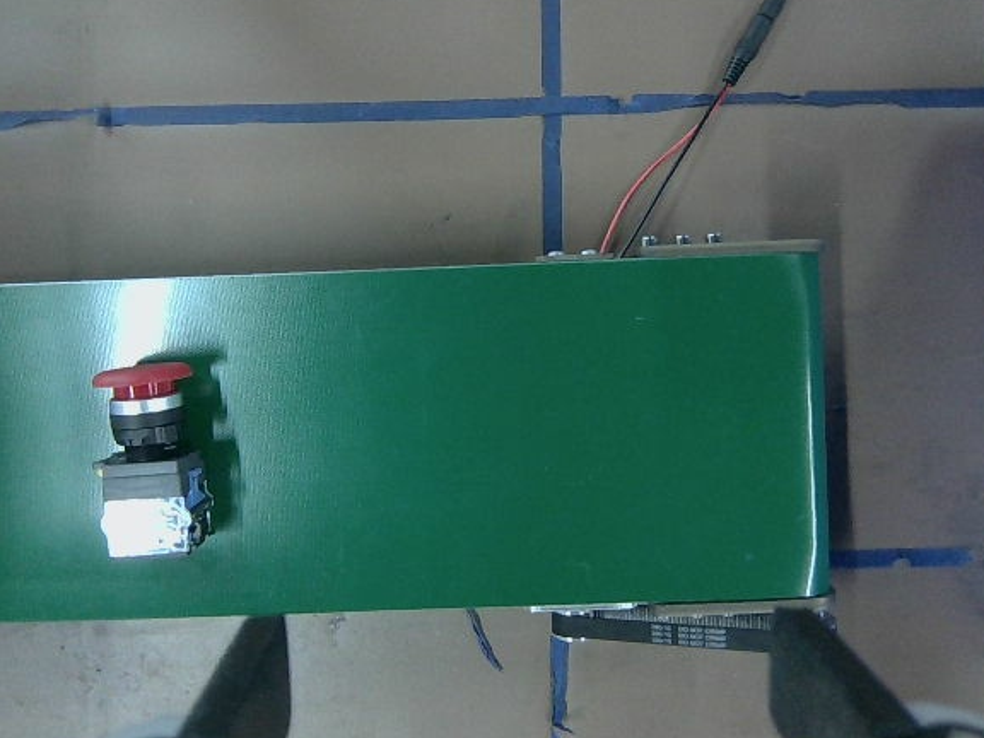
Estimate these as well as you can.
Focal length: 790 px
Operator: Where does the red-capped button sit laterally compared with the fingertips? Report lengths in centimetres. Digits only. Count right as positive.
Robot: -14.9
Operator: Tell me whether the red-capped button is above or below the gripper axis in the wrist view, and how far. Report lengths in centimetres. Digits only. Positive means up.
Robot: 2.2
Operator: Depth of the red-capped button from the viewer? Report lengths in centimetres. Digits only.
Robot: 33.6
